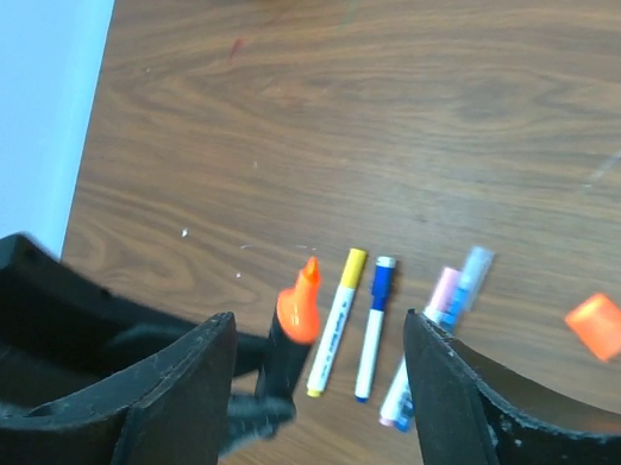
Stretching a string straight from the camera to each, which of the orange cap seen at 295,306 or the blue-ended white pen seen at 386,264 needs more string? The blue-ended white pen
Relative to the blue-ended white pen seen at 386,264, does the orange cap seen at 295,306 belong to the background or the foreground of the shot? The foreground
